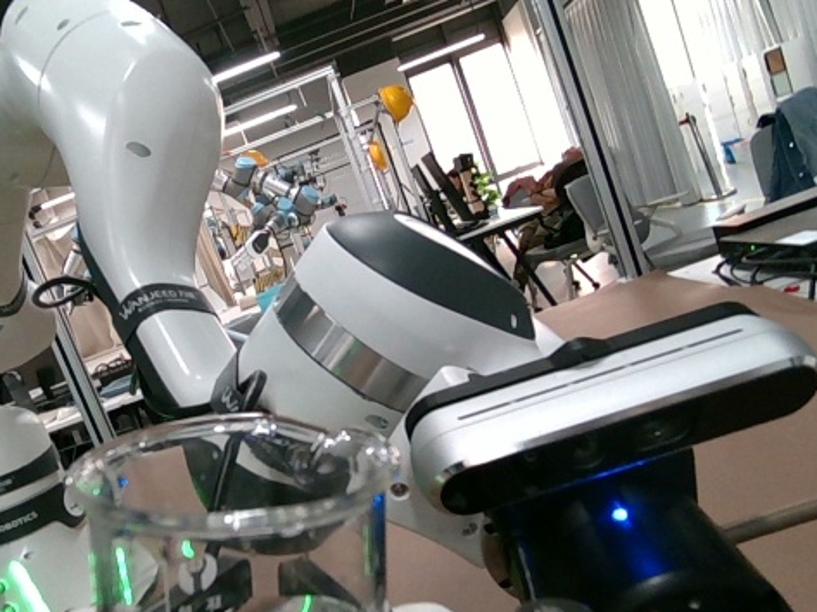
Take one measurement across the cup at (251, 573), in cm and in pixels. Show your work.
True span ≈ 4.4 cm
Edge pixels: (94, 573), (384, 573)
Span in pixels = 384 - 94 = 290 px
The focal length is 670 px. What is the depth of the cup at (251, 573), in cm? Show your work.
Depth = focal length × true span / span in pixels = 670 × 4.4 / 290 = 10.2 cm
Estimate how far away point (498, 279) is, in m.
0.25
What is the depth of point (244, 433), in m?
0.13
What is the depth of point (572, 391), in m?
0.17
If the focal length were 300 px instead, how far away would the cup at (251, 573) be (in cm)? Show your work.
Depth = focal length × true span / span in pixels = 300 × 4.4 / 290 = 4.6 cm
